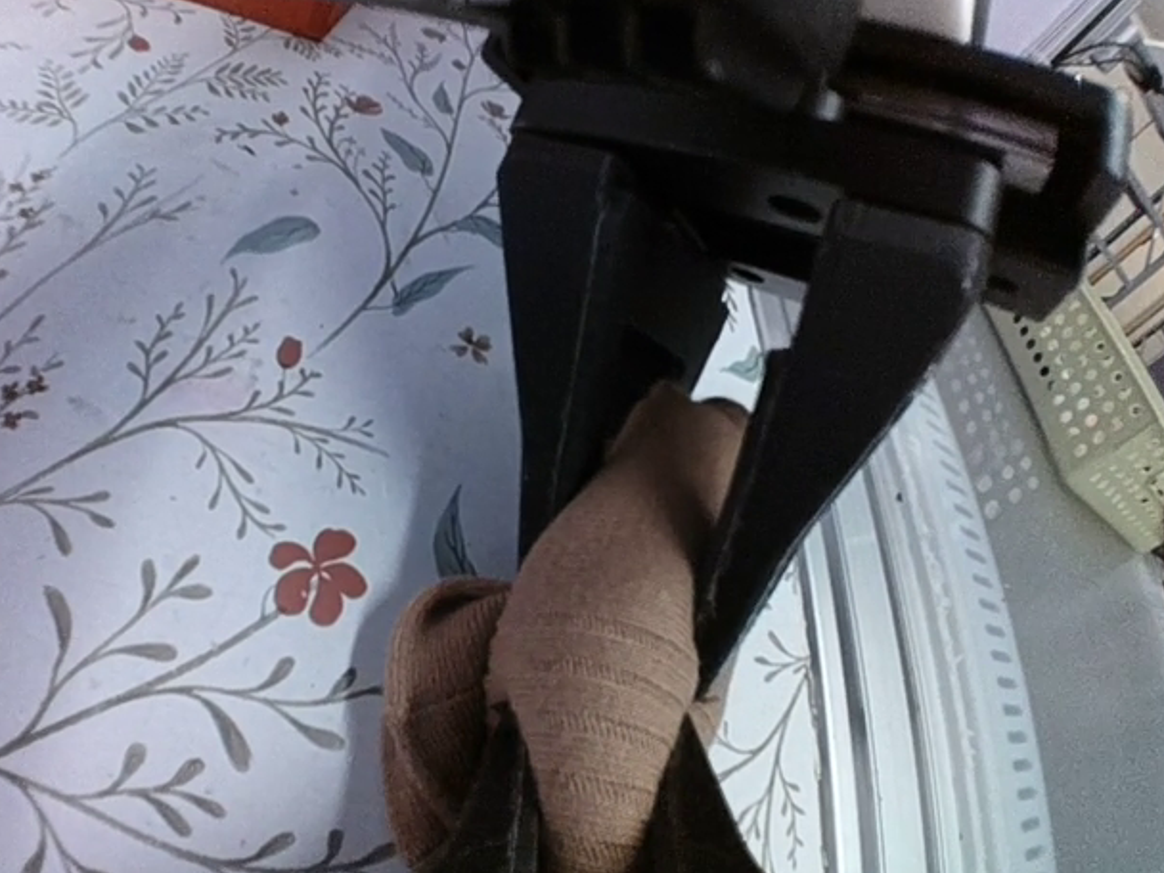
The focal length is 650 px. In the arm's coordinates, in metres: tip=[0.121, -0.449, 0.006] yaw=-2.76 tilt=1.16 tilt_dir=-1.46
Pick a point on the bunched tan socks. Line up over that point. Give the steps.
Bunched tan socks: pixel (596, 678)
Going straight down, the gripper lands at: (541, 750)
Offset right in the picture ≈ -0.013 m (as if seen from straight overhead; perspective puts the point's pixel right of the landing spot)
Offset up in the picture ≈ 0.004 m
Picture right, in the arm's axes = (cos(yaw), sin(yaw)) = (cos(-2.76), sin(-2.76)) = (-0.928, -0.372)
Picture up, in the arm's axes = (-sin(yaw), cos(yaw)) = (0.372, -0.928)
Move = offset right × picture right + offset up × picture up = -0.013 × (-0.928, -0.372) + 0.004 × (0.372, -0.928) = (0.014, 0.001) m
Goal = tip + move = (0.121, -0.449) + (0.014, 0.001) = (0.135, -0.448) m
Length of the move = √(0.014² + 0.001²) = 0.014 m
Lined up before moving (within 0.02 m)? 0.014 < 0.02, so yes
